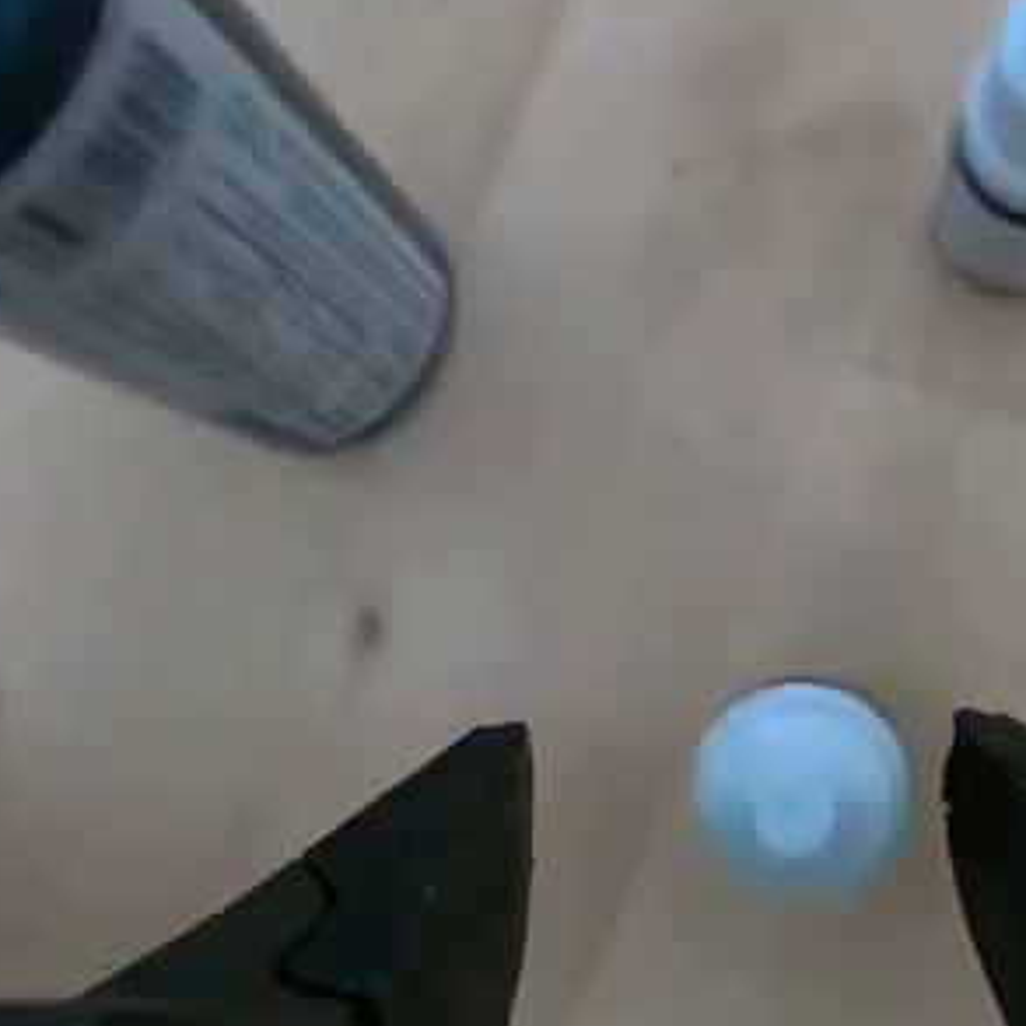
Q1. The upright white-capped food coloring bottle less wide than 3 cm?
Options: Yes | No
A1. Yes

